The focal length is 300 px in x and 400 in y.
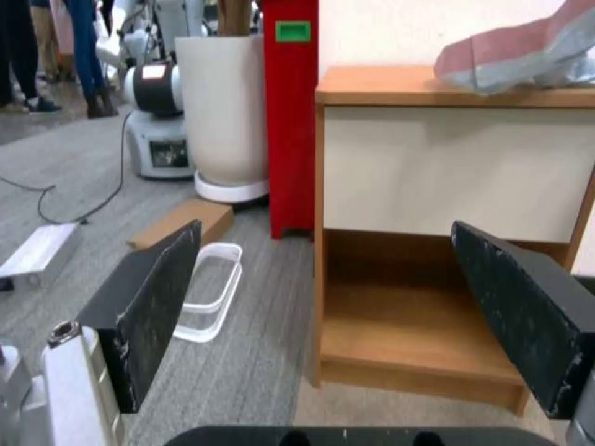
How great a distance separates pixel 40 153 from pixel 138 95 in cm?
111.4

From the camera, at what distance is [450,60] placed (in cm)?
35.1

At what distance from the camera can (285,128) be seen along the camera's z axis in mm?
920

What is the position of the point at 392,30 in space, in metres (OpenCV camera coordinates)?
(0.208, -0.320, 0.657)

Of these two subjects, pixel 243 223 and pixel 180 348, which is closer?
pixel 180 348

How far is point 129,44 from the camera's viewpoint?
62.98 inches

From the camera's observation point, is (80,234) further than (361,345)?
Yes

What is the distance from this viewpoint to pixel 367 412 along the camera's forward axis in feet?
1.864

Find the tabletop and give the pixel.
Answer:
(372, 87)

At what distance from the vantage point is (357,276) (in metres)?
0.757

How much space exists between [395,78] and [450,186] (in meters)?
0.163

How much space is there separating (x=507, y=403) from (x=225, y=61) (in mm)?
977

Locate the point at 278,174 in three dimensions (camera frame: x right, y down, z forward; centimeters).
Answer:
(-6.1, -12.1, 97.5)

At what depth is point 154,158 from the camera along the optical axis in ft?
4.563

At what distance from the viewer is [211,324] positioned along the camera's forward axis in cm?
75.0

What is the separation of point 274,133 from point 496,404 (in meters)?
0.739

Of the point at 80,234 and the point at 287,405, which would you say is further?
the point at 80,234

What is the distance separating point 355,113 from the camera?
41.4 centimetres

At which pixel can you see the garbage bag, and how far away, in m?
[514,52], 0.313 m
